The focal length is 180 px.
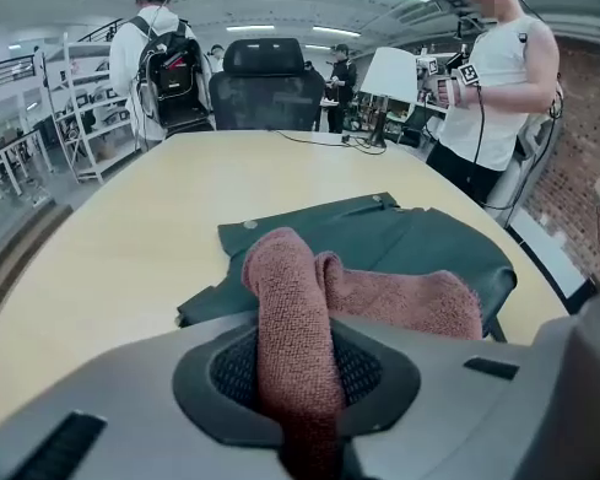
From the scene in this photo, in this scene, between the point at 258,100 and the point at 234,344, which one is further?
the point at 258,100

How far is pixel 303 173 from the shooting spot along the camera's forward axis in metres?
0.415

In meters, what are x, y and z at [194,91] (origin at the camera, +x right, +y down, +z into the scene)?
(-0.499, -0.695, 0.637)

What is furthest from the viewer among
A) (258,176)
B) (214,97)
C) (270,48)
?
(214,97)

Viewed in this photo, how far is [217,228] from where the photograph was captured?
10.18 inches

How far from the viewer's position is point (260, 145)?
0.547m

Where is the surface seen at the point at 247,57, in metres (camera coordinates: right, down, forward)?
(-0.222, -0.785, 0.561)

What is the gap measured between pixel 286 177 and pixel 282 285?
34.4cm

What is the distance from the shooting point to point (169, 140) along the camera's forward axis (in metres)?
0.579

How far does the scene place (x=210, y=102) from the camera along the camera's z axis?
0.678 meters

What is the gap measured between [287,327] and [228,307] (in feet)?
0.335

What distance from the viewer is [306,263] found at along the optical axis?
0.103 meters

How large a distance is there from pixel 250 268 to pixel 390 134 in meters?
3.561

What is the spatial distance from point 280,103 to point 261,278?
2.832ft

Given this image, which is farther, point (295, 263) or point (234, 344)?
point (295, 263)

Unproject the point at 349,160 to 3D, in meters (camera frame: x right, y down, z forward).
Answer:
(0.148, -0.234, 0.510)

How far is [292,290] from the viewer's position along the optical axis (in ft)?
0.295

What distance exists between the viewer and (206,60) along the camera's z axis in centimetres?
54.3

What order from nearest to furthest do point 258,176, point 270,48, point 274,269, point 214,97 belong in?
1. point 274,269
2. point 258,176
3. point 270,48
4. point 214,97

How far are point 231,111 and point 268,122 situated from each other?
0.185m

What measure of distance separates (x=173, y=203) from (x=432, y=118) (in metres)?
3.584

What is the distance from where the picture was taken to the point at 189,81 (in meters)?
0.589

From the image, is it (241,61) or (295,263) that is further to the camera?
(241,61)
